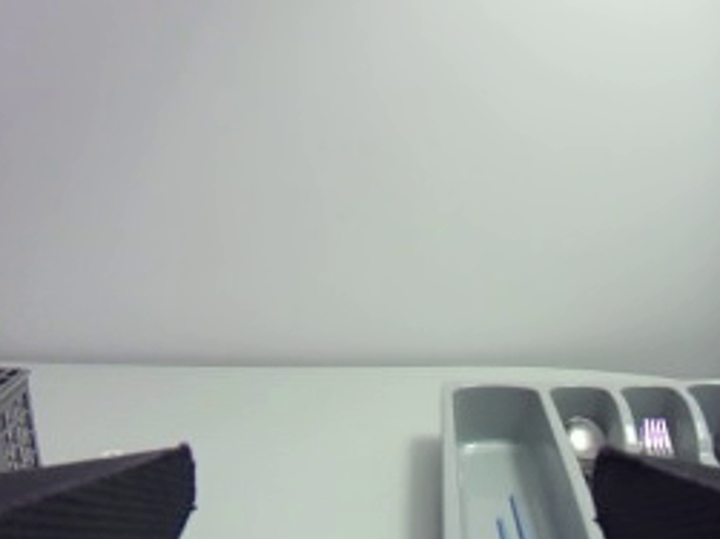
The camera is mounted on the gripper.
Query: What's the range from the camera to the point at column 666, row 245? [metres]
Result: around 0.793 metres
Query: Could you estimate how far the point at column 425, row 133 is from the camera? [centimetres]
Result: around 77.5 centimetres
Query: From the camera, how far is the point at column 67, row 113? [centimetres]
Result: around 77.4 centimetres
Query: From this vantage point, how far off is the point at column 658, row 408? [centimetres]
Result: around 53.3 centimetres
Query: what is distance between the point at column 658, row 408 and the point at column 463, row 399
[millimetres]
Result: around 179 millimetres
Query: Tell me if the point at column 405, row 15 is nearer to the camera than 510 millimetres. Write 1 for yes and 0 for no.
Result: 0
